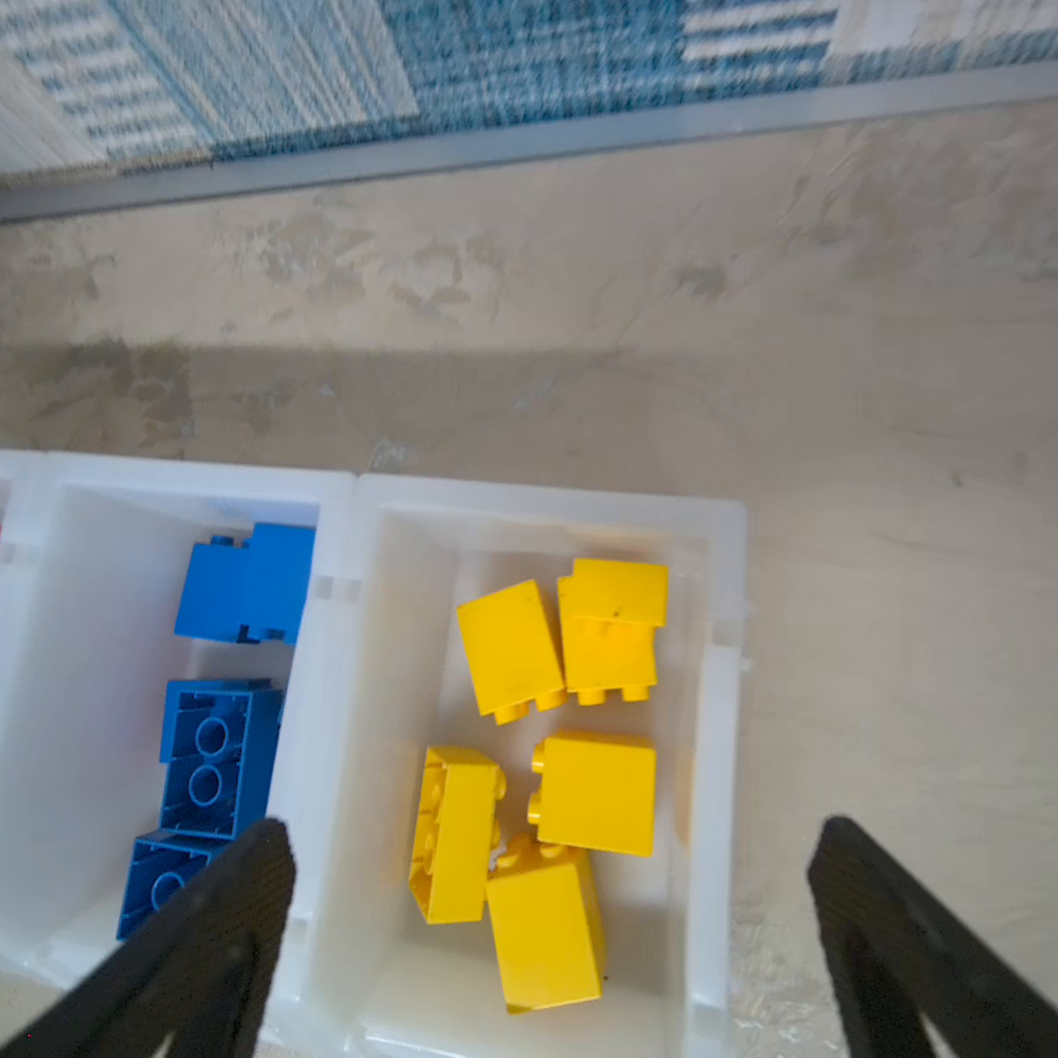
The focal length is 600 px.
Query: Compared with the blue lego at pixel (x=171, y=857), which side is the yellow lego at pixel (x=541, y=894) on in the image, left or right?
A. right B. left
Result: A.
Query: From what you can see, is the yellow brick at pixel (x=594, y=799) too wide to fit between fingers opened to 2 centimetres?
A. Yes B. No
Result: A.
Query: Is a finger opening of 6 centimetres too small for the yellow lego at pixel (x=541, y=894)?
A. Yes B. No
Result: B.
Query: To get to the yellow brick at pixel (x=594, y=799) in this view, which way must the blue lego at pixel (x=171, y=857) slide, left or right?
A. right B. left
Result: A.
